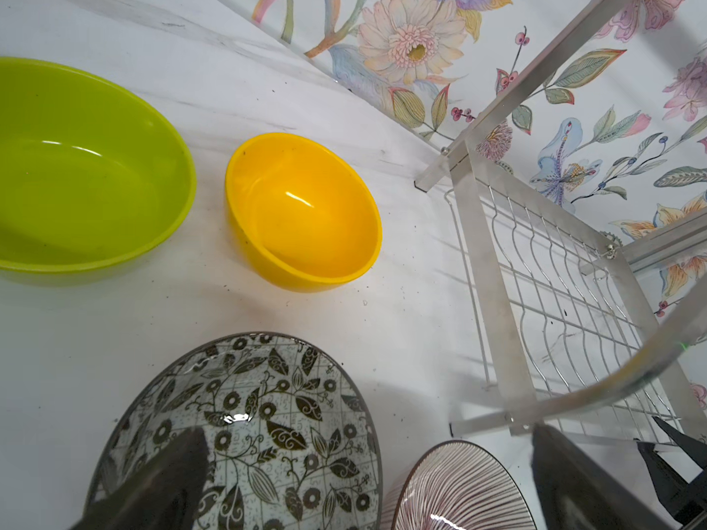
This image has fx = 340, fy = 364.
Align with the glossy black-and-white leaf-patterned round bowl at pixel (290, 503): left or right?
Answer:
left
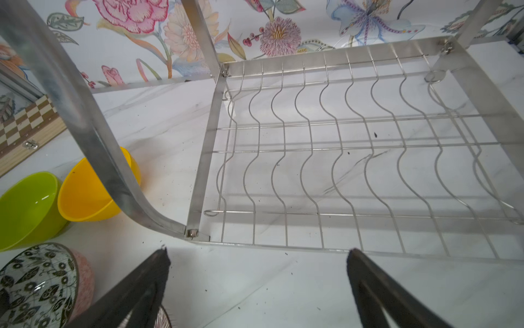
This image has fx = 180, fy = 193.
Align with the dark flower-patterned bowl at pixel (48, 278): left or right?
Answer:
left
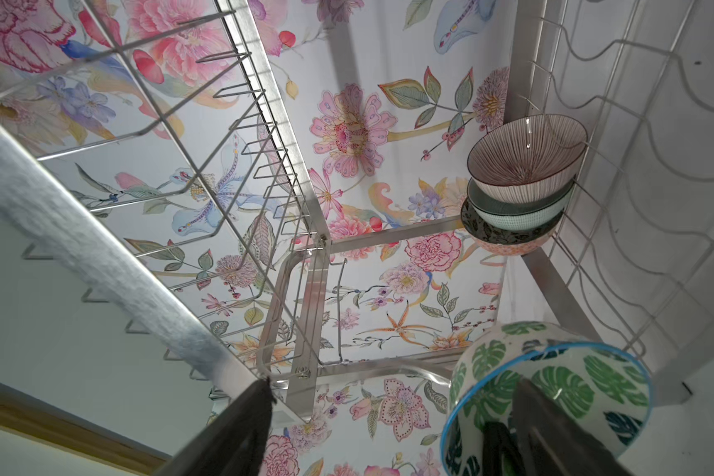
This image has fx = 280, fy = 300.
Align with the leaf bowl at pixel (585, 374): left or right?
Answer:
right
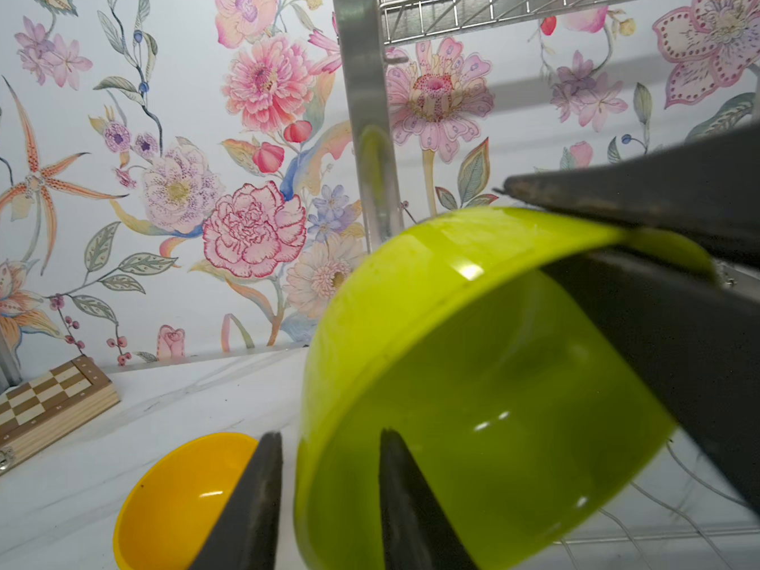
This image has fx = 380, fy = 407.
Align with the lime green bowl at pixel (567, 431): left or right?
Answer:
right
